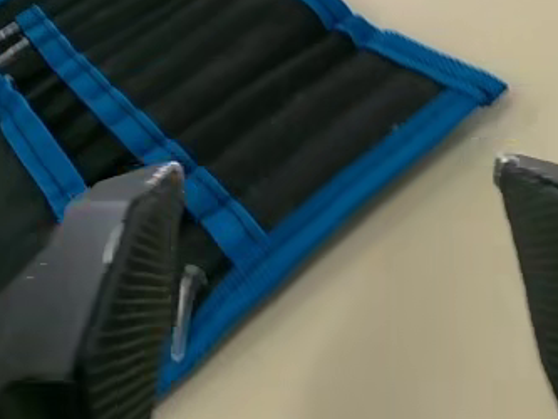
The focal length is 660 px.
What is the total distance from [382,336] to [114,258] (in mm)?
92

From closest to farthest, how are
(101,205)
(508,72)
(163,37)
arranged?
(101,205) < (508,72) < (163,37)

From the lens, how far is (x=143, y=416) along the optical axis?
78mm

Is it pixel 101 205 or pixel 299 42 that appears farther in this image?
pixel 299 42

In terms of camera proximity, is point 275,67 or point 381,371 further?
point 275,67

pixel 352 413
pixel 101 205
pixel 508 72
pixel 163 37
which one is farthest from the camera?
pixel 163 37

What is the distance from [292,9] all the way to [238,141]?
6.4 centimetres

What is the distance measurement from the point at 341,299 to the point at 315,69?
0.08 meters

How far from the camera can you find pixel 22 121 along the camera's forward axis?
9.51 inches

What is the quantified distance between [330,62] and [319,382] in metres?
0.11

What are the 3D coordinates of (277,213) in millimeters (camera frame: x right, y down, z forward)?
(0, 1, 176)

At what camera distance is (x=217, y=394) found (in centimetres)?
15.4

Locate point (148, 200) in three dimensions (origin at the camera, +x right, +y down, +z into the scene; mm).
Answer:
(-16, -1, 81)

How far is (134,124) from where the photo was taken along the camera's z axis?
0.712 ft

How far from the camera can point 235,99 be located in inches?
8.31

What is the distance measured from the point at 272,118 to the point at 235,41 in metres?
0.05

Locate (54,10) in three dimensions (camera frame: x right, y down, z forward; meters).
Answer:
(-0.100, -0.088, 0.283)

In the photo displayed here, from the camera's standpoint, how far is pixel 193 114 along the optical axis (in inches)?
8.36

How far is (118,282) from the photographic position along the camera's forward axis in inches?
2.67

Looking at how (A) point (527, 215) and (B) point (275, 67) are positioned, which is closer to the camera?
(A) point (527, 215)

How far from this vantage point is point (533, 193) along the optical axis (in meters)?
0.09

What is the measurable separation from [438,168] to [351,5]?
8.4 cm

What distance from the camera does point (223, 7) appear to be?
0.25m
